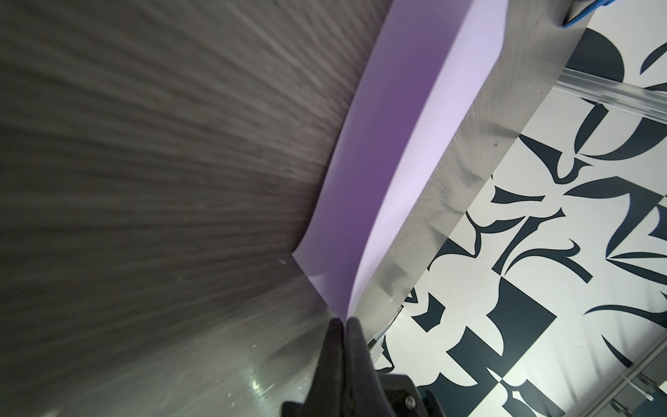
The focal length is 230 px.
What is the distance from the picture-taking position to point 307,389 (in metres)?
0.273

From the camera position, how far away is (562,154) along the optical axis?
581mm

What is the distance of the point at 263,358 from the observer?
123 mm

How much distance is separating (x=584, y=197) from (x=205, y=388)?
31.11 inches

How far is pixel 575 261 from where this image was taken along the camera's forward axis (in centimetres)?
55.5

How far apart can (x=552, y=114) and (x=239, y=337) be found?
0.811 m

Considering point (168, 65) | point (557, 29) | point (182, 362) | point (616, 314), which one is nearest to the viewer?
point (168, 65)

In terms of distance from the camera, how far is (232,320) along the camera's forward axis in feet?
0.271

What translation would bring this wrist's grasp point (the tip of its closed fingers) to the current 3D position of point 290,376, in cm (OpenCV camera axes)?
(-3.9, 8.1, 9.2)

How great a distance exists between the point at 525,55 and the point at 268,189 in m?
0.237

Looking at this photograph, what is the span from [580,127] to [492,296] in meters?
0.451

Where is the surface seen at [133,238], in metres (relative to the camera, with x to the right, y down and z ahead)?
(-0.039, 0.007, 0.044)

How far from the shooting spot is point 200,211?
0.050 m

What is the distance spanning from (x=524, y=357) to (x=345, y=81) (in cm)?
80.8

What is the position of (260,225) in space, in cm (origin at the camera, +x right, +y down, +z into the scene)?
(-2.3, 0.7, 6.7)

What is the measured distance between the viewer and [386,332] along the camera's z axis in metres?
0.757

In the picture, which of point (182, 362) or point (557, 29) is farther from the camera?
point (557, 29)

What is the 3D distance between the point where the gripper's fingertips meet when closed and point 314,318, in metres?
0.061

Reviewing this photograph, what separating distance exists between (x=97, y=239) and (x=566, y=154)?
815 millimetres

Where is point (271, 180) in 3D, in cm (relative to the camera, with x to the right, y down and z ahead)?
(-1.8, -0.5, 6.1)

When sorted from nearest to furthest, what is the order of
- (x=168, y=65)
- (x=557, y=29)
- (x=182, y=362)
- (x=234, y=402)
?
(x=168, y=65)
(x=182, y=362)
(x=234, y=402)
(x=557, y=29)

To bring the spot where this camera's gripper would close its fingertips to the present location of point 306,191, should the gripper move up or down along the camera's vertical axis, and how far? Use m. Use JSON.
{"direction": "up", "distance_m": 0.053}

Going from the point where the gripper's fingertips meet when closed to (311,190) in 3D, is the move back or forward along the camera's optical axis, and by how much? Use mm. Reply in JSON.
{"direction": "back", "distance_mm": 18}

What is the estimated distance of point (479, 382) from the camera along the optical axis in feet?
2.071

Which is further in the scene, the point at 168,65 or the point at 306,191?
the point at 306,191

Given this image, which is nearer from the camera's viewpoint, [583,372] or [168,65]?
[168,65]

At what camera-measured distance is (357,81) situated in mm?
64
